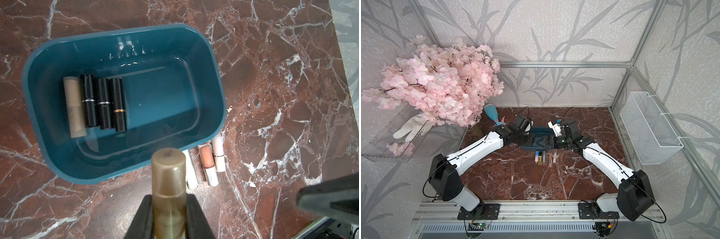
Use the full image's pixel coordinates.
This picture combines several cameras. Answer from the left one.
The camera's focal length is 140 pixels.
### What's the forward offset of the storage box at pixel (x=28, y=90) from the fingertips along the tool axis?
approx. 92 millimeters

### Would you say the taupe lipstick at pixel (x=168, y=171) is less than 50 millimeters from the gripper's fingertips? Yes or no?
yes

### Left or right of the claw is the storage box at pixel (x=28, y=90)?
left

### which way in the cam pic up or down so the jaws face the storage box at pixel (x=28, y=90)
up

